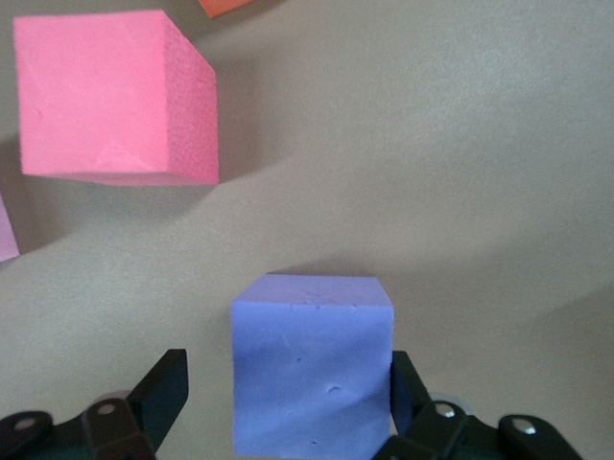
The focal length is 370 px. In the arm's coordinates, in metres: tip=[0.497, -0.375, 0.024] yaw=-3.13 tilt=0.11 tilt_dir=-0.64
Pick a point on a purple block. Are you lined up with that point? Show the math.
Purple block: pixel (312, 368)
Going straight down, the gripper lands at: (286, 374)
Error right in the image ≈ 0.013 m
Error up in the image ≈ 0.014 m
Image right, in the arm's axes = (cos(yaw), sin(yaw)) = (cos(-3.13), sin(-3.13)) = (-1.000, -0.012)
Image up, in the arm's axes = (-sin(yaw), cos(yaw)) = (0.012, -1.000)
Move = error right · image right + error up · image up = 0.013 · (-1.000, -0.012) + 0.014 · (0.012, -1.000) = (-0.013, -0.014) m
Target = tip + move = (0.497, -0.375) + (-0.013, -0.014) = (0.484, -0.389) m
Distance to move = √((-0.013)² + (-0.014)²) = 0.019 m
Lined up (within 0.02 m)? 0.019 < 0.02, so yes
